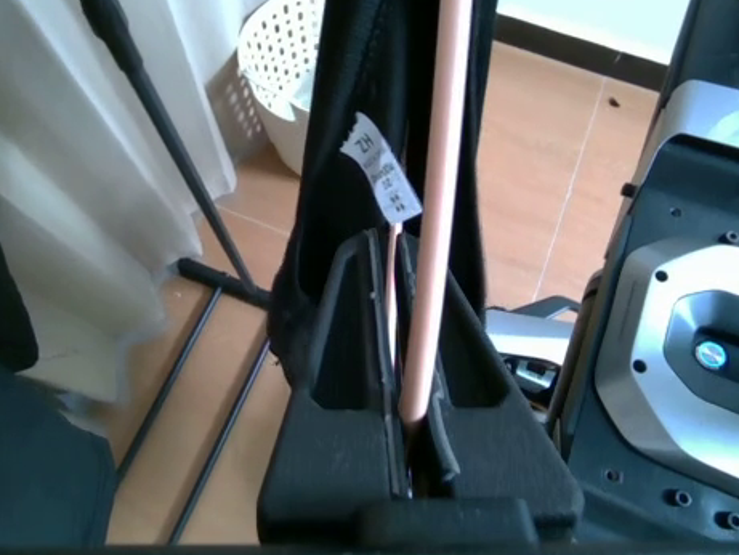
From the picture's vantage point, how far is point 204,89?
1122 mm

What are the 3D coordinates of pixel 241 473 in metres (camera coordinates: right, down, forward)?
(-0.273, 0.418, 1.098)

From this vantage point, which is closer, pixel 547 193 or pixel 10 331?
pixel 10 331

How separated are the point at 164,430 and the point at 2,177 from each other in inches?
26.08

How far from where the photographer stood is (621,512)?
28.8cm

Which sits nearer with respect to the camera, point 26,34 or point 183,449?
point 26,34

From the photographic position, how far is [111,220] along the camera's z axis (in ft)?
3.225

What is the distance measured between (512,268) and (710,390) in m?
0.989

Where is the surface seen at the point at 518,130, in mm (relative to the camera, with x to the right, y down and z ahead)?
(405, -400, 1433)

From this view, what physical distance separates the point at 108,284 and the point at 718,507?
956 mm

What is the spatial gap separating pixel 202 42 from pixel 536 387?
36.78 inches

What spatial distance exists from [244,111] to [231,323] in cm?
52.8

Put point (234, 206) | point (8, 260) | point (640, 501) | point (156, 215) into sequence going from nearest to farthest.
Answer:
point (640, 501) < point (8, 260) < point (156, 215) < point (234, 206)

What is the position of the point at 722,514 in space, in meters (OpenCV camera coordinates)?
(0.188, 0.126, 0.283)

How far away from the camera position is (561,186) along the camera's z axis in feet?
4.482

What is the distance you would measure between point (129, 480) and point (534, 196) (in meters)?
1.162

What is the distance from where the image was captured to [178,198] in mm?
1182

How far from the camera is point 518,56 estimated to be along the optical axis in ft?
5.030

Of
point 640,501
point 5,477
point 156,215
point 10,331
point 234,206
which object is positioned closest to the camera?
point 640,501

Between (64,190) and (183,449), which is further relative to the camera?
(183,449)

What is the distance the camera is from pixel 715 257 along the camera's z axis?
0.326 metres

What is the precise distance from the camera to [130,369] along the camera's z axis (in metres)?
1.172

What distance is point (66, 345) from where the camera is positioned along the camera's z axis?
3.113 ft
